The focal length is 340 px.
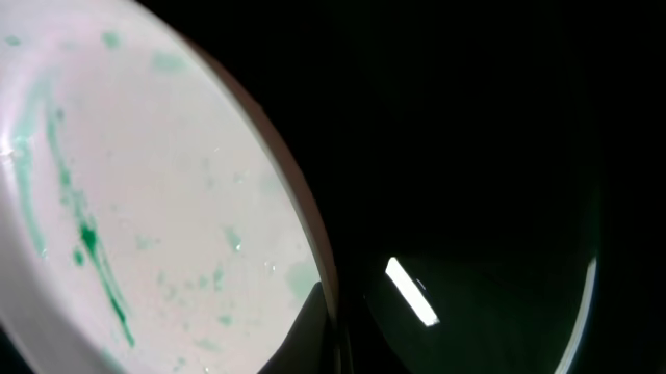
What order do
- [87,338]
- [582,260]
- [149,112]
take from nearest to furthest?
1. [582,260]
2. [149,112]
3. [87,338]

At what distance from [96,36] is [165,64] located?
0.03m

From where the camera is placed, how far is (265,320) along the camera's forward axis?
0.13m

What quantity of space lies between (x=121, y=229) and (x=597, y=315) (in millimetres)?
177

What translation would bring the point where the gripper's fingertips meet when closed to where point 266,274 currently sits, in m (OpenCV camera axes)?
(-0.023, -0.002, 0.029)

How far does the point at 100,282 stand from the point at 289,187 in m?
0.12

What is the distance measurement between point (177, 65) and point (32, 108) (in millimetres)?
85

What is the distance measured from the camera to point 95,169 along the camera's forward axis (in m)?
0.14

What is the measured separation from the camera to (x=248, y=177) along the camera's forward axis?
0.380 feet

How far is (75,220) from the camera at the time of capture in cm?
15.8

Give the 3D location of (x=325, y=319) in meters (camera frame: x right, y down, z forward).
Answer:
(-0.001, 0.029, 0.072)

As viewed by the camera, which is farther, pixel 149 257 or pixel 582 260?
pixel 149 257

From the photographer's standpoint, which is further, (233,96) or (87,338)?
(87,338)

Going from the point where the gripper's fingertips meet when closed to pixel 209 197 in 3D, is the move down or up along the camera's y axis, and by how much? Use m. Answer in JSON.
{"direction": "up", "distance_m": 0.030}

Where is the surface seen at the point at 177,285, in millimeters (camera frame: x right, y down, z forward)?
(-65, 43, 144)

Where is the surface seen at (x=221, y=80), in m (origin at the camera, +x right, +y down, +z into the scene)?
(-0.036, -0.035, 0.111)

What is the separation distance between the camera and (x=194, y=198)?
0.13 meters

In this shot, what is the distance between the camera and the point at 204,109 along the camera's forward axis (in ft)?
0.38

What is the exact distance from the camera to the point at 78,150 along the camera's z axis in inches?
5.70

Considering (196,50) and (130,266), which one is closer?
(196,50)

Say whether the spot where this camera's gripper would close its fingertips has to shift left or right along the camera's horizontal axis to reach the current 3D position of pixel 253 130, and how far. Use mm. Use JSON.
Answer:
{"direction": "left", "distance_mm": 25}

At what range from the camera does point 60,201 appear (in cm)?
15.8

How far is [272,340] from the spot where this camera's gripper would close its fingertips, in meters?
0.04

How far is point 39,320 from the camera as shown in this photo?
0.565 feet

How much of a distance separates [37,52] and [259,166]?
0.358 feet

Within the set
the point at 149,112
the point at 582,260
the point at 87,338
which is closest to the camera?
the point at 582,260

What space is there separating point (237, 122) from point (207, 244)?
0.05 metres
